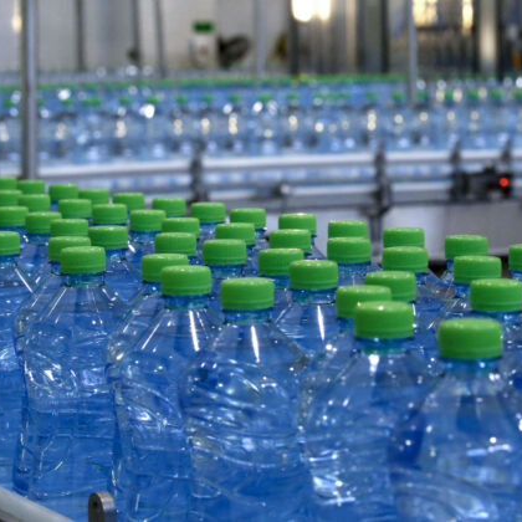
Relative to the camera, is the plastic water bottle near (70,385) nearer than the clear plastic bottle near (251,414)? (yes/no) Answer: No.
In three-dimensional space, how far apart are point (426,410) and the plastic water bottle near (70,385)? I need it in m. Leave out the unit. Answer: 0.400
Am I right that point (67,389) is closer to the camera than point (426,410), or not? (yes/no) Answer: No.
What distance is point (280,347) from the camera at? I need it in m. Leave out the unit. Answer: 1.028
